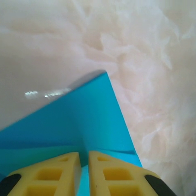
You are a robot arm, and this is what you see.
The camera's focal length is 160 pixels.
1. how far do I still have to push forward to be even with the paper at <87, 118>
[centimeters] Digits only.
1.0
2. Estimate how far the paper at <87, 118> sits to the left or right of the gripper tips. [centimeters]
right: 0.3
